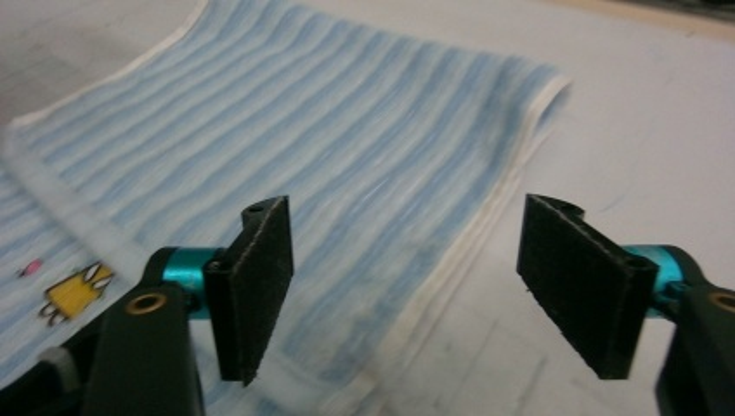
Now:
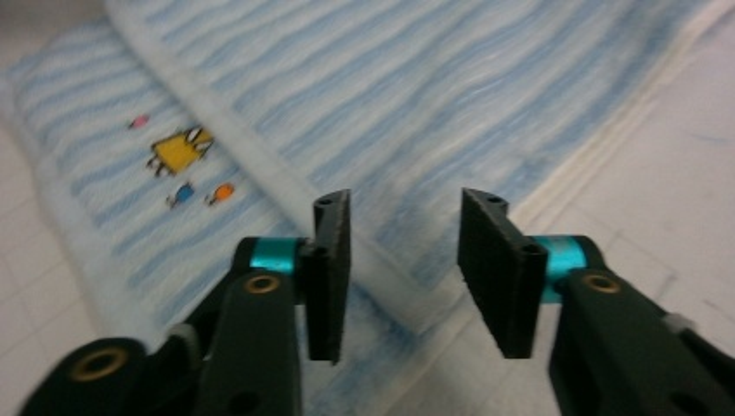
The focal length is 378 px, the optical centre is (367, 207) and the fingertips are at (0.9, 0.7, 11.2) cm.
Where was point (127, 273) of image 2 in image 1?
out of view
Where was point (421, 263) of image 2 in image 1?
[329, 367]
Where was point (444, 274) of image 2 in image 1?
[355, 374]
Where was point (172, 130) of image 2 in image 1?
[68, 272]
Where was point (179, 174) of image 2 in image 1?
[75, 318]
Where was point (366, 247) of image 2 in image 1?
[273, 358]
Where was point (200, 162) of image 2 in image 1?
[98, 301]
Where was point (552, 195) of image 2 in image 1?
[443, 278]
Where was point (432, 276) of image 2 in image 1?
[343, 375]
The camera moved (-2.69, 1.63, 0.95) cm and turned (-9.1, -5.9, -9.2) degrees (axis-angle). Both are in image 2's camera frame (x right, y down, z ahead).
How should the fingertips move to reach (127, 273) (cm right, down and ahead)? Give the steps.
Same point in image 1: out of view, so can't triangulate
Estimated depth ≈ 13.5 cm
Right of the camera = (x − centre x) × depth ÷ focal length = (127 − 367) × 13.5 ÷ 378 = -8.6 cm
Down from the camera = (y − centre y) × depth ÷ focal length = (273 − 207) × 13.5 ÷ 378 = 2.4 cm
Offset = (right, down, depth) − fingertips = (-8.6, 2.4, 13.5) − (0.9, 0.7, 11.2) = (-9.5, 1.7, 2.3) cm
Would closing now pinch that exact spot? no
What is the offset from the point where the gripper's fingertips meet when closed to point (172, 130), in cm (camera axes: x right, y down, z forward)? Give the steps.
Same point in image 1: (68, 272)
Lens distortion: small
Corrected for the turn = (68, 272) rotated by (9.1, 5.9, 9.2) degrees = (126, 167)
Parallax in x = 126 − 172 = -46 px
Pixels from centre = 126 − 367 = -241 px
Depth = (focal length × move right − pixels from centre × move ahead) ÷ parallax = (378 × (-2.69) − (-241) × 0.95) ÷ (-46) = (-1016.82 − (-228.95)) ÷ (-46) = -787.87 ÷ (-46) = 17.1 cm
Right of the camera = (x − centre x) × depth ÷ focal length = (172 − 367) × 17.1 ÷ 378 = -8.8 cm
Down from the camera = (y − centre y) × depth ÷ focal length = (130 − 207) × 17.1 ÷ 378 = -3.5 cm
Offset = (right, down, depth) − fingertips = (-8.8, -3.5, 17.1) − (0.9, 0.7, 11.2) = (-9.7, -4.2, 5.9) cm
Would closing now pinch that exact spot? no
